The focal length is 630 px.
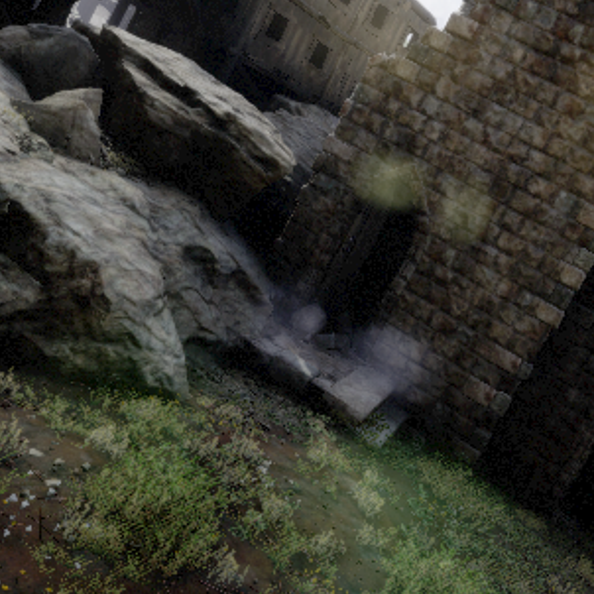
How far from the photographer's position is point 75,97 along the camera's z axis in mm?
11909

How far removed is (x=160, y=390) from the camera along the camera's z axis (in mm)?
8882

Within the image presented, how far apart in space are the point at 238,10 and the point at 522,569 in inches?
820

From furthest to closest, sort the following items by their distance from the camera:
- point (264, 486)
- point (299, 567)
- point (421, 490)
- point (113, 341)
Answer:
point (421, 490), point (113, 341), point (264, 486), point (299, 567)

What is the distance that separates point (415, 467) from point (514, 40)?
8.37 m

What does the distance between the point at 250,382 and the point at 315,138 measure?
1104cm

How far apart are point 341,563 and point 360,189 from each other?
7.86 meters

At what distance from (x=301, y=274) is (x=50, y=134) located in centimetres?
546

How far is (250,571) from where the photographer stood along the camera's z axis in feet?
21.6

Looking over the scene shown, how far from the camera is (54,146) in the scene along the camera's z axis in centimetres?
1112

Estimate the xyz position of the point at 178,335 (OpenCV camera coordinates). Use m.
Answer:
(-1.72, 0.54, 10.00)

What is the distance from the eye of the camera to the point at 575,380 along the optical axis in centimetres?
1281

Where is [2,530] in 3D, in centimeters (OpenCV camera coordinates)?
(-228, 183, 557)

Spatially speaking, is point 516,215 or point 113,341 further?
point 516,215

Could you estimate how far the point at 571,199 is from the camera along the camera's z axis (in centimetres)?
1151

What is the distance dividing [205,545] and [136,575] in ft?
2.25

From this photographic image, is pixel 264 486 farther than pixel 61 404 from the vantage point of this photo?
Yes

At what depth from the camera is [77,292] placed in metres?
8.69

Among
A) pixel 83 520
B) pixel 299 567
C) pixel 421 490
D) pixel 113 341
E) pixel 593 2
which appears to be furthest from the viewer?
pixel 593 2

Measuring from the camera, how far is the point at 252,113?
15.1m

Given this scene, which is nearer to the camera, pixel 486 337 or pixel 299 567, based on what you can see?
pixel 299 567

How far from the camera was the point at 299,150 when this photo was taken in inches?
699

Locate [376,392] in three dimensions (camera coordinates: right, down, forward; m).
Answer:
(1.62, 1.82, 12.26)
